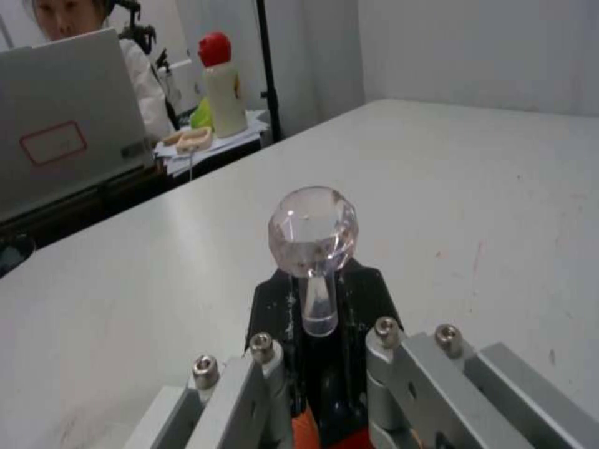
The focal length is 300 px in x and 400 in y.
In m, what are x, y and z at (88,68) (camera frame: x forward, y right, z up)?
(0.553, -0.391, 0.219)

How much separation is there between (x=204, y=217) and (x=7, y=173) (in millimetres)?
494

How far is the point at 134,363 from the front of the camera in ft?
0.620

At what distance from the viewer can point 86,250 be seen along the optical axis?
330 mm

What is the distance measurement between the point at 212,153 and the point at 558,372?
63.1 centimetres

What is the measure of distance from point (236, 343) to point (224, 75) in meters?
0.614

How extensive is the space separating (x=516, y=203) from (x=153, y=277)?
11.58 inches

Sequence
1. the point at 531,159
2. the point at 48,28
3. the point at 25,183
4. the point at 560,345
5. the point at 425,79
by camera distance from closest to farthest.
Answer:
the point at 560,345 < the point at 531,159 < the point at 425,79 < the point at 25,183 < the point at 48,28

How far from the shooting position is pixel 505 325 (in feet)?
0.498

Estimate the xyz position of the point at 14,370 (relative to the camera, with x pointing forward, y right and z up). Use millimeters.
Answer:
(208, -199, -75)

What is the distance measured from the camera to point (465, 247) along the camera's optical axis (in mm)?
201

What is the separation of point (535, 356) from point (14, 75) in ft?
2.392

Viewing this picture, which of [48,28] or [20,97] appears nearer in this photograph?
[20,97]

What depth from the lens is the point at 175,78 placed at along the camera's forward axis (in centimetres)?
239.6

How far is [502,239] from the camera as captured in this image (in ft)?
0.650

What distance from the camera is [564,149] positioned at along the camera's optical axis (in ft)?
0.880

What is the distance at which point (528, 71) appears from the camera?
336mm

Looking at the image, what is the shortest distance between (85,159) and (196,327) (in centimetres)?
57.7

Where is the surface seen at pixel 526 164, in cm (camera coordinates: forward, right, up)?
(26.3, 19.9, 4.1)

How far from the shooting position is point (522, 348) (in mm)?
141

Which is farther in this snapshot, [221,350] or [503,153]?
[503,153]

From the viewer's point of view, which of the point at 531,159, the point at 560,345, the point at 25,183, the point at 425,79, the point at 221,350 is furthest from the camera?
the point at 25,183
